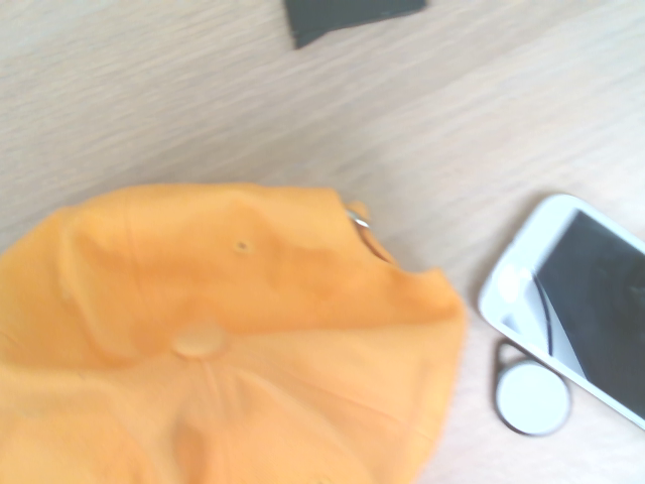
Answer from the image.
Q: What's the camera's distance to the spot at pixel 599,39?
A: 28.5 centimetres
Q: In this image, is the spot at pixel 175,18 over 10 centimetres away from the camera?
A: Yes
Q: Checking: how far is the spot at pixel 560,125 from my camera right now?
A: 28.4 centimetres
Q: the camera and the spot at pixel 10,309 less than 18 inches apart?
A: Yes
